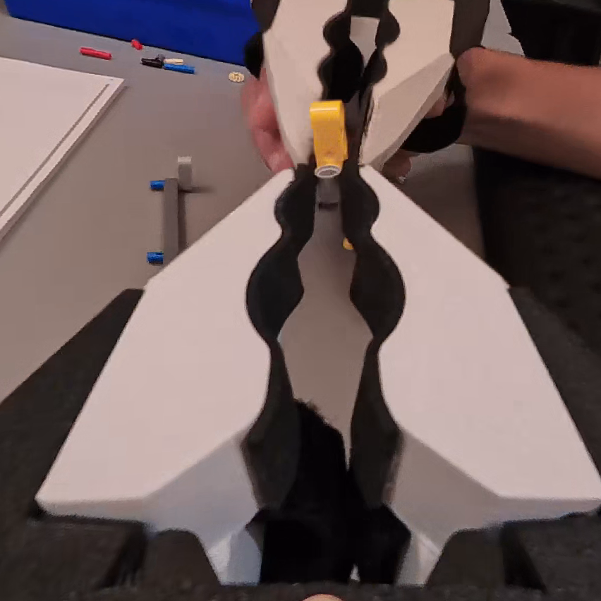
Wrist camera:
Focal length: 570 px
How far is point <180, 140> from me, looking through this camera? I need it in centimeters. ~38.3 cm.
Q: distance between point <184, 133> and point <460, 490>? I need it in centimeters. ~36.5 cm.
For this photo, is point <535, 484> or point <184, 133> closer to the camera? Point <535, 484>.
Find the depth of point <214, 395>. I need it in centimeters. ~8.0 cm.
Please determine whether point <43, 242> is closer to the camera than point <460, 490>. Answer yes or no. No.
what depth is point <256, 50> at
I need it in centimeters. ~23.8 cm.
